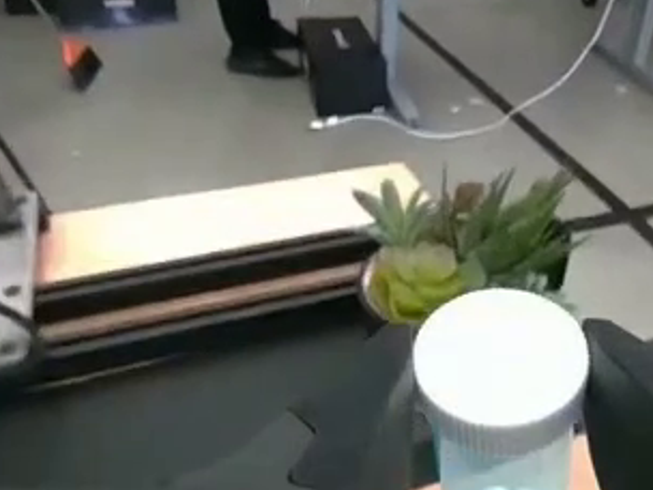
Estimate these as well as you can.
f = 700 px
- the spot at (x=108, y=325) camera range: 449 mm
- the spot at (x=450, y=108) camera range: 2701 mm
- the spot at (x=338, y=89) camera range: 2579 mm
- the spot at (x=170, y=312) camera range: 458 mm
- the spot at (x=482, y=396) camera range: 96 mm
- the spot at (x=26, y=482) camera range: 379 mm
